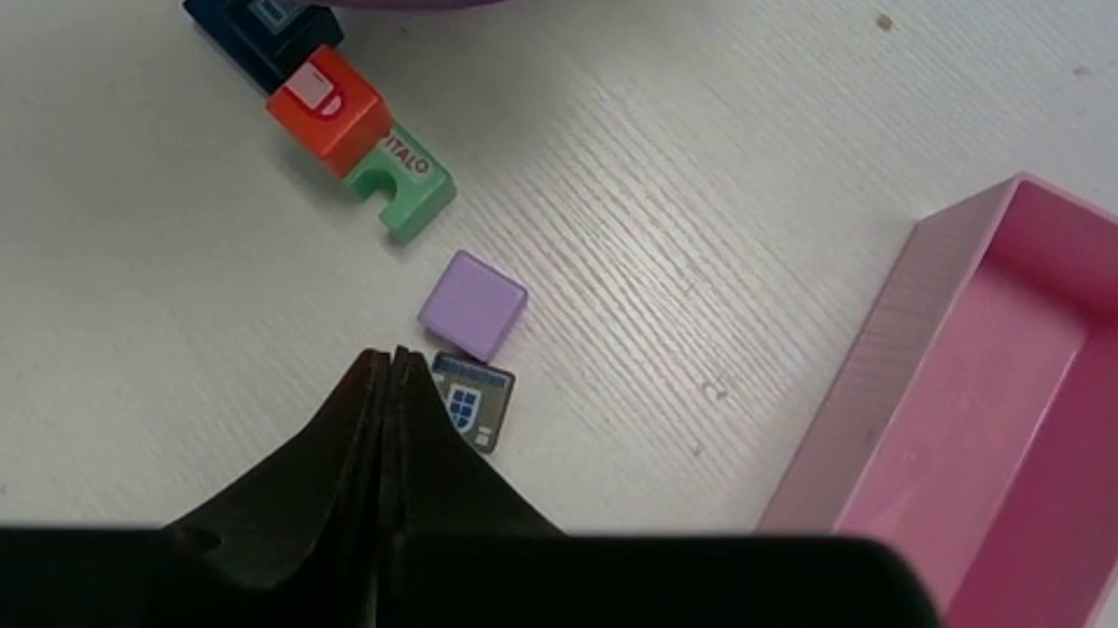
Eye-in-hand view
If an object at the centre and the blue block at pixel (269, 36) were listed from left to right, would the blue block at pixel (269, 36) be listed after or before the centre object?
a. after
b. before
b
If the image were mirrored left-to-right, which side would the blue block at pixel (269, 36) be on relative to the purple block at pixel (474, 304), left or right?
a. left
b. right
b
